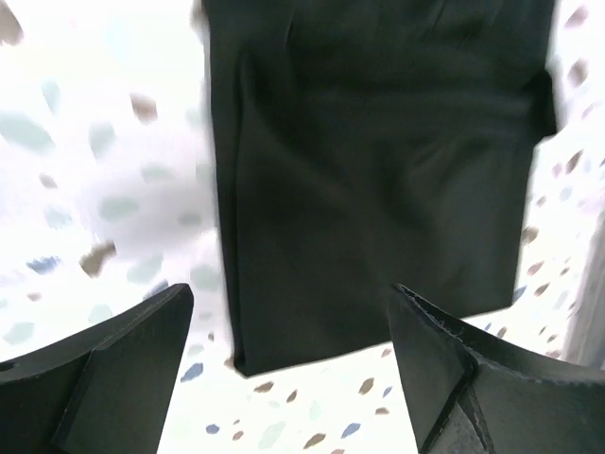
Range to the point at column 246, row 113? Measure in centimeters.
18.0 centimetres
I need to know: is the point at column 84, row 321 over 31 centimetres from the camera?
no
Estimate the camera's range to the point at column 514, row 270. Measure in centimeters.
31.1 centimetres
